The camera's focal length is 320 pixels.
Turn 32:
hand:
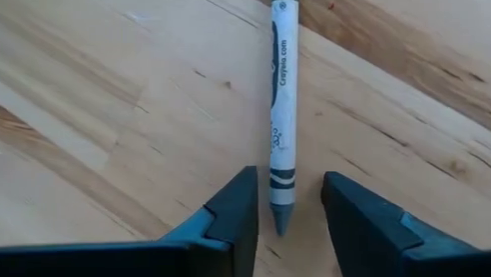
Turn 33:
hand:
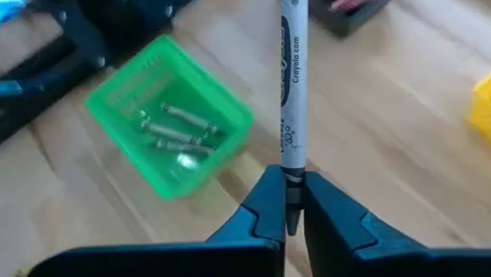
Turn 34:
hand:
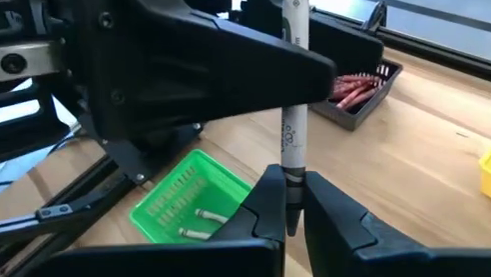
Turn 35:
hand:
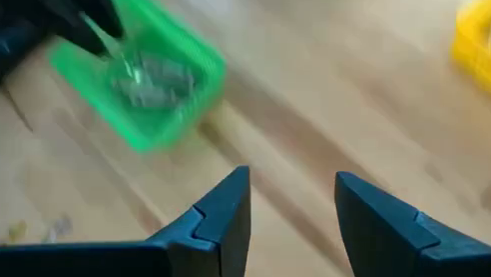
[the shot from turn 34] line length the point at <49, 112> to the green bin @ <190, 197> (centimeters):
33
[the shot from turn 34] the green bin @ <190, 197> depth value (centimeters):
44
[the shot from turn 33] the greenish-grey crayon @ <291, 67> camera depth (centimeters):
10
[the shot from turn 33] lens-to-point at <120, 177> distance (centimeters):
37
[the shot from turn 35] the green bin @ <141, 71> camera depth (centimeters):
37
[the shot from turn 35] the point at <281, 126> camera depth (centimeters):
33
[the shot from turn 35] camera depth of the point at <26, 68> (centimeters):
41
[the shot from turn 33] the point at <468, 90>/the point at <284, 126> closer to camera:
point at <284, 126>
